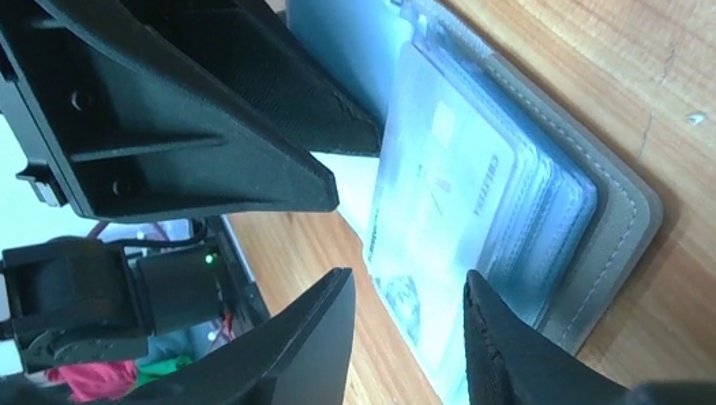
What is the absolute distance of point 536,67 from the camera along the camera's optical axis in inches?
5.19

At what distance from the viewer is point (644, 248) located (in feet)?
0.362

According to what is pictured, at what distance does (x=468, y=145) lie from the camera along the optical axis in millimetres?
140

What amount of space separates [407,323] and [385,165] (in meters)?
0.050

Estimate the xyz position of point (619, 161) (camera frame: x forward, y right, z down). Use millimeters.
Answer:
(114, 53, -8)

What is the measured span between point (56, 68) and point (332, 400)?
128mm

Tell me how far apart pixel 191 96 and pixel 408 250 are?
0.249ft

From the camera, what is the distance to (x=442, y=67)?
5.76 inches

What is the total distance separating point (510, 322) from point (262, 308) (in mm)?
340

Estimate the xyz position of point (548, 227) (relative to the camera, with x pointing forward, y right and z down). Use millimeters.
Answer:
(123, 42, 5)

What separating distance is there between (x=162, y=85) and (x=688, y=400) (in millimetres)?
163

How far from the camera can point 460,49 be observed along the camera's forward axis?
0.152 metres

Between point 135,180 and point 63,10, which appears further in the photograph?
point 135,180

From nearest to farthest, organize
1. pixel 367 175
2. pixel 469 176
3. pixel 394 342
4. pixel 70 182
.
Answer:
1. pixel 469 176
2. pixel 70 182
3. pixel 367 175
4. pixel 394 342

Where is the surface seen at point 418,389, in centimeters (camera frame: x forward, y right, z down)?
(22.5, 2.4, 7.2)

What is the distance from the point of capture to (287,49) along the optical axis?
19.2cm

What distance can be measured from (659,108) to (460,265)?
2.65 inches

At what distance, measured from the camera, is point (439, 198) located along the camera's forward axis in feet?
0.509

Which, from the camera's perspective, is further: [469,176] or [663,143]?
[469,176]

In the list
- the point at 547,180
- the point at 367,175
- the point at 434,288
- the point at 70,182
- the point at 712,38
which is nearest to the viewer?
the point at 712,38

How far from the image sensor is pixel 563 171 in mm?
117

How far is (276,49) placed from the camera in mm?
193

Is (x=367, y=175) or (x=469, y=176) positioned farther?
(x=367, y=175)
